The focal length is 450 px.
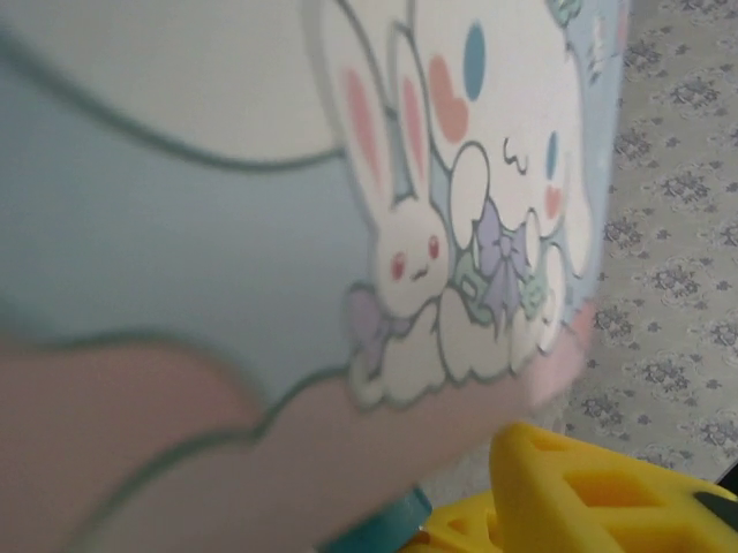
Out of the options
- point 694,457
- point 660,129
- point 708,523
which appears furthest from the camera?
point 660,129

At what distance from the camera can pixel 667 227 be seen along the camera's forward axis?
54.4 cm

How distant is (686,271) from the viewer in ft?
1.732

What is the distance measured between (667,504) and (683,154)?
2.032 feet

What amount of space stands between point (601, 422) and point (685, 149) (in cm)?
34.9

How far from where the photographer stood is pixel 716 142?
52.7 centimetres

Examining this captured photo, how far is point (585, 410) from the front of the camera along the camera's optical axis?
1.866 feet

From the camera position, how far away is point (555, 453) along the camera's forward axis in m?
0.075

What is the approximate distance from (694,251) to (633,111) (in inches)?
7.74

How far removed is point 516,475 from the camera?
7.3 centimetres

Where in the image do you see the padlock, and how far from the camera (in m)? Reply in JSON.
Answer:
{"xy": [386, 525], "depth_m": 0.074}

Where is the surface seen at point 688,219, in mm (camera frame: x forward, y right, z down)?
(532, 383, -68)

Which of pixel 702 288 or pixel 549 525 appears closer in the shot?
pixel 549 525

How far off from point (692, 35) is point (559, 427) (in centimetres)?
51.0

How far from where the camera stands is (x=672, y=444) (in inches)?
20.38

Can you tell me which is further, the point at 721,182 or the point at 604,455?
the point at 721,182

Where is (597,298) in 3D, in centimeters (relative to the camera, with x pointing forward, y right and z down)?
(57.3, 29.5, 2.8)

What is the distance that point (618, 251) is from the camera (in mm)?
569
